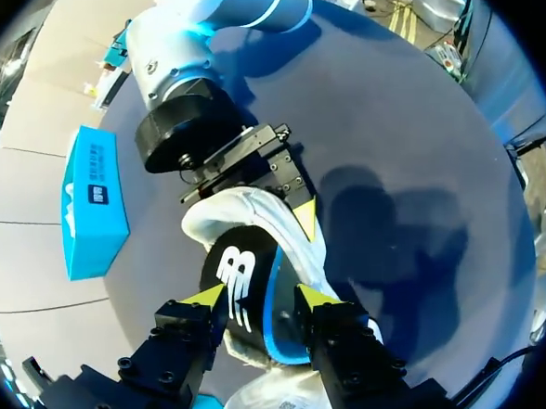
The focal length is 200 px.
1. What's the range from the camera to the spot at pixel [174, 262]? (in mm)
roughly 288 mm
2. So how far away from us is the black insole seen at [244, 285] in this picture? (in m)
roughly 0.113 m
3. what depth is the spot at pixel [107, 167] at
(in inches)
roughly 14.7 in
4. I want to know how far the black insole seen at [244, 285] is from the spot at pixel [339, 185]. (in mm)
roughly 143 mm
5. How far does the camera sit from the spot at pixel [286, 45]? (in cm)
roughly 23.9 cm
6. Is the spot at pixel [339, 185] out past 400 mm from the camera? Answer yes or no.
no
